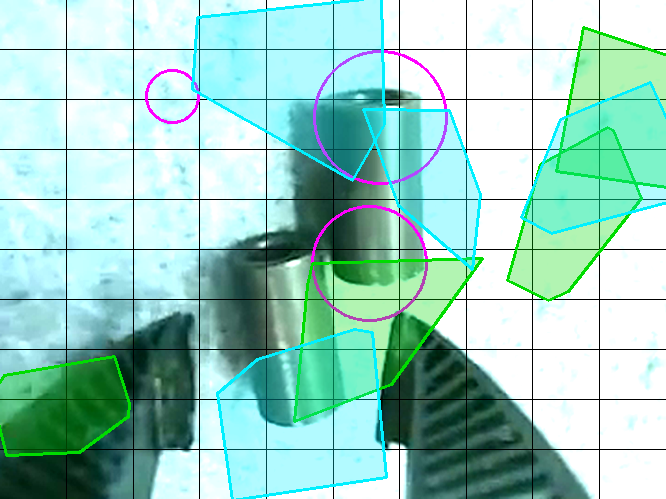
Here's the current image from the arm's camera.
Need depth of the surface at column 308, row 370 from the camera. Looking through the camera, the surface at column 308, row 370 is about 16.0 cm away.
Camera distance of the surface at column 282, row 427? The distance between the camera and the surface at column 282, row 427 comes out to 16.5 cm.
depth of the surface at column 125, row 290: Measured from the camera, the surface at column 125, row 290 is 16.2 cm away.
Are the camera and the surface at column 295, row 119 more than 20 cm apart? no
